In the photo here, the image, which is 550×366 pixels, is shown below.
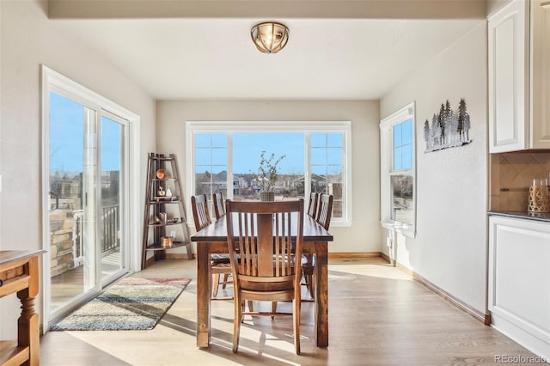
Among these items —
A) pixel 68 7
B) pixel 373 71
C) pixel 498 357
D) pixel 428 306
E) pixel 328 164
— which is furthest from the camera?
pixel 328 164

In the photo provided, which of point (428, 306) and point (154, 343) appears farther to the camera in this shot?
point (428, 306)

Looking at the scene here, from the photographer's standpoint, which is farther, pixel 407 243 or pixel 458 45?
pixel 407 243

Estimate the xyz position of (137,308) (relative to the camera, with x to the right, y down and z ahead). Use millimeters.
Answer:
(-1259, 1142, 2996)

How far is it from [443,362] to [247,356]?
1264mm

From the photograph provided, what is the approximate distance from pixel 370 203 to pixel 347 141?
1.02 metres

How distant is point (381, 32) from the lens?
9.20 feet

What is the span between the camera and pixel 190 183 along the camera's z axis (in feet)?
16.6

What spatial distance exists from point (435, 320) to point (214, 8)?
3.10 m

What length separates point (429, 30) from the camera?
9.15 ft

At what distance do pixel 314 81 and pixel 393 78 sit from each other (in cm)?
98

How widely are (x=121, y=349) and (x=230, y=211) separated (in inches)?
49.9

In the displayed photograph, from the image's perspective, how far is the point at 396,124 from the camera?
15.0 ft

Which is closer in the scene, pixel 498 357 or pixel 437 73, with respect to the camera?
pixel 498 357

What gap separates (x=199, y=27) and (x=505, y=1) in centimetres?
233

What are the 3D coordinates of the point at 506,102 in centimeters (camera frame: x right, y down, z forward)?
(171, -59, 242)

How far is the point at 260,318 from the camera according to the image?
279 centimetres

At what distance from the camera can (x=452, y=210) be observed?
10.2ft

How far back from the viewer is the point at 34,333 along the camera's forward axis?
1.74m

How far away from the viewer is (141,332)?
252 centimetres

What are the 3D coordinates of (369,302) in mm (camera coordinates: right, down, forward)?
(909, 1148, 3143)

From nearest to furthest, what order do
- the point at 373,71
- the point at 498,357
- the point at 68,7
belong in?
1. the point at 498,357
2. the point at 68,7
3. the point at 373,71

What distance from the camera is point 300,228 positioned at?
2.11 metres
